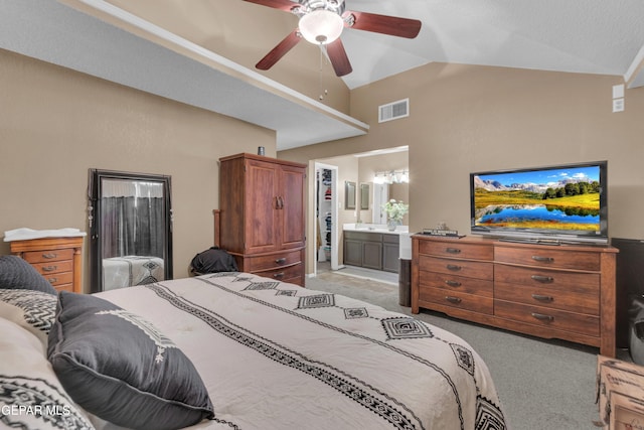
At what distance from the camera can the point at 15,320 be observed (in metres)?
0.86

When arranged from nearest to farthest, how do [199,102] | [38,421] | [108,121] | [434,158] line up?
[38,421], [108,121], [199,102], [434,158]

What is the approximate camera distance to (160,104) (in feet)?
9.80

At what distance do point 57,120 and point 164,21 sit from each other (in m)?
1.19

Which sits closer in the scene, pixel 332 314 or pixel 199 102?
pixel 332 314

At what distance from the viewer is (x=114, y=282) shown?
8.67ft

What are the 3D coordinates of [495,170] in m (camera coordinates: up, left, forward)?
(0.49, -1.92, 3.16)

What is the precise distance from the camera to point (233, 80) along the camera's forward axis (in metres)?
2.65

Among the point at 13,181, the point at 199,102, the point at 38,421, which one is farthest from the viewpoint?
the point at 199,102

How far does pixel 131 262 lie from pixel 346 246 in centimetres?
415

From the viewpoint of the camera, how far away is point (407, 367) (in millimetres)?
978

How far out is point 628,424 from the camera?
120cm

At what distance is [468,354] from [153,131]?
325 cm

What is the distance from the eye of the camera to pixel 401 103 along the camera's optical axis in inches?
161

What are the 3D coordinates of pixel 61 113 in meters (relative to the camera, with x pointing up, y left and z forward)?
(0.84, 2.16, 2.38)

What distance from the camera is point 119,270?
8.75ft

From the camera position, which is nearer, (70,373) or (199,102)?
(70,373)

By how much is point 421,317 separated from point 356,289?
4.30 ft

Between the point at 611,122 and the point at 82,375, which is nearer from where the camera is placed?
the point at 82,375

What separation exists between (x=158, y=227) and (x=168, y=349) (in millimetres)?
2503

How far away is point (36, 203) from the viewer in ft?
7.41

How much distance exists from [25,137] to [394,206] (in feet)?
17.4

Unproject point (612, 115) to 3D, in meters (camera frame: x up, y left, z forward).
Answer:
(0.94, -2.73, 2.70)
